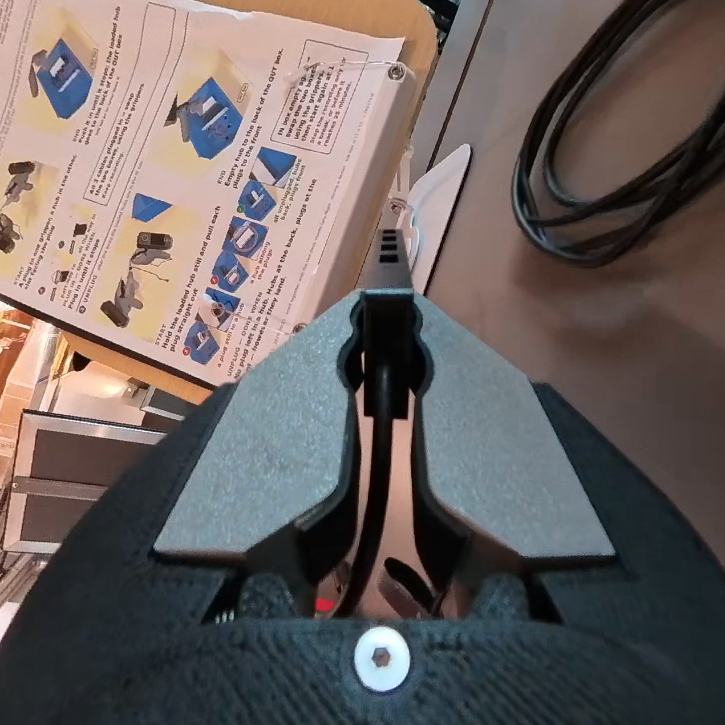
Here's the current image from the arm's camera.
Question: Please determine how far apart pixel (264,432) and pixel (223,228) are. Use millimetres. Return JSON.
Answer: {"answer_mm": 302}

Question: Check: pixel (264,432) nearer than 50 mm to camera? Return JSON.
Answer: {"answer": false}

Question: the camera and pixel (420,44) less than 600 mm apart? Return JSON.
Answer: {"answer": true}

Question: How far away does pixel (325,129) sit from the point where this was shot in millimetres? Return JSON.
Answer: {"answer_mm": 333}

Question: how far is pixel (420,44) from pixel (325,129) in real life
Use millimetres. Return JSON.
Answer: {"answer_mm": 93}

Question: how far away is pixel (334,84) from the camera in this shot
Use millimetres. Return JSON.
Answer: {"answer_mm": 334}

